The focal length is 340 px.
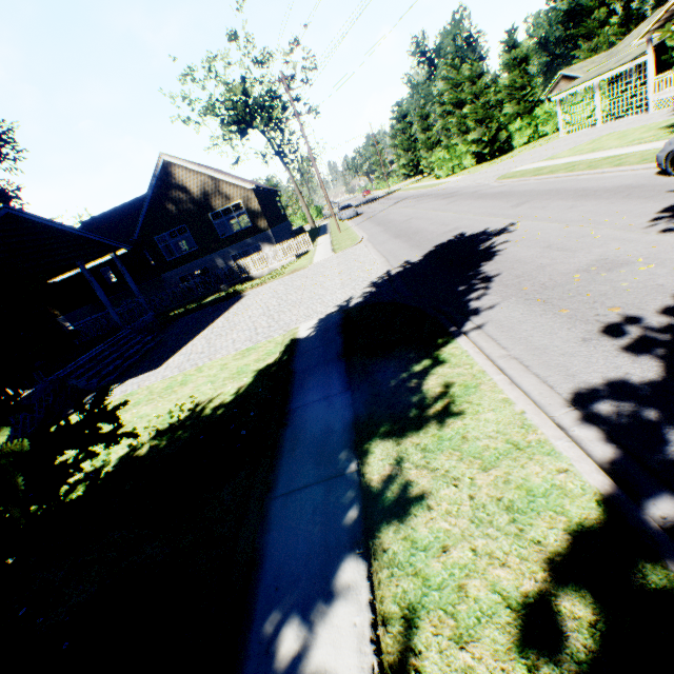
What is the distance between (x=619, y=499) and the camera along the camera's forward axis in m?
2.59

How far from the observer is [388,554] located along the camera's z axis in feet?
9.46

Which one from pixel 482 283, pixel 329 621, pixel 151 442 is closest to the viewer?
pixel 329 621

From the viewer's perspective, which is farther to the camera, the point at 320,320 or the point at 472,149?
the point at 472,149

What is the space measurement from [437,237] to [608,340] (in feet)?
32.6

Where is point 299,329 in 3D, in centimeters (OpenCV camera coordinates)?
(-104, -22, 935)

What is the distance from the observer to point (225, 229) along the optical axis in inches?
1642

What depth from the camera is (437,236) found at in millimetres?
13656

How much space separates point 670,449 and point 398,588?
8.54 ft

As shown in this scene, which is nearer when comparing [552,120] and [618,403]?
[618,403]

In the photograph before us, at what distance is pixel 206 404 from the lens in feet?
24.2

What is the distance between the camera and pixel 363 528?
3.20m

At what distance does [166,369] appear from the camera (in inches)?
438

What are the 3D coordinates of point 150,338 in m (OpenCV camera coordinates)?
(-8.51, 0.07, 15.34)

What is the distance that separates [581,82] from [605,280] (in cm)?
3294

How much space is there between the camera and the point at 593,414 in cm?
350

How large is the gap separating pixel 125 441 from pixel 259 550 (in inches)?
212

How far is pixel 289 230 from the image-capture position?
38250 mm

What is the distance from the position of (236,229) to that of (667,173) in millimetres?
67225

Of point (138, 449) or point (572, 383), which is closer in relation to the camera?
point (572, 383)

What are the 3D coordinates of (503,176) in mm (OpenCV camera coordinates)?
(10734, -10328, 21672)

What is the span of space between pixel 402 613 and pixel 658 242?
25.1ft

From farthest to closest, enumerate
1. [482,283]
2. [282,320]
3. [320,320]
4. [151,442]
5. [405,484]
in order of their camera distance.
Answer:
[282,320], [320,320], [482,283], [151,442], [405,484]
